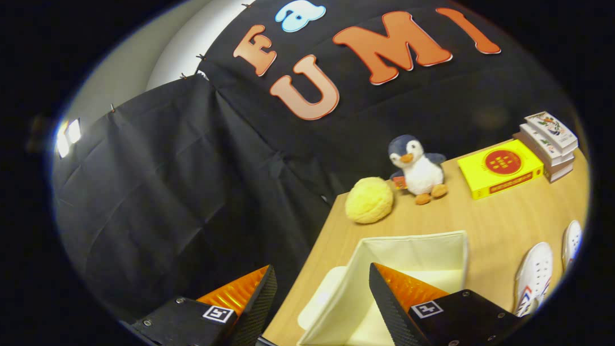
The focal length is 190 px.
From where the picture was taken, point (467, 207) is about 348 millimetres away.
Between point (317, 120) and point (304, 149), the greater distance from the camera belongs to point (304, 149).
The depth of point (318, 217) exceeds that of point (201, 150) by 237 millimetres.
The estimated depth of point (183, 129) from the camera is 823 millimetres.
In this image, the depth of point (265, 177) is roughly 1027 millimetres.
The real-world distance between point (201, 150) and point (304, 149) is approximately 557 millimetres.
